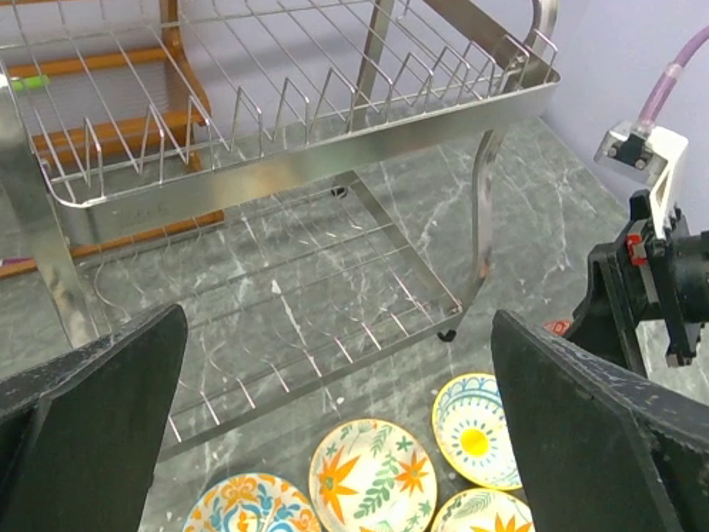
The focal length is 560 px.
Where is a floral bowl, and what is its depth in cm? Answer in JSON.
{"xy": [467, 414], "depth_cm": 62.0}
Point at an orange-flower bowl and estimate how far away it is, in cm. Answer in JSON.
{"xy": [373, 482], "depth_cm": 56.5}
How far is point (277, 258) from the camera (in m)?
0.731
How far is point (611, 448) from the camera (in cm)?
9.0
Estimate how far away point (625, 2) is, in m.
0.892
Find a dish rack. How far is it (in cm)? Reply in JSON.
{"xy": [340, 59], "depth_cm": 84.1}
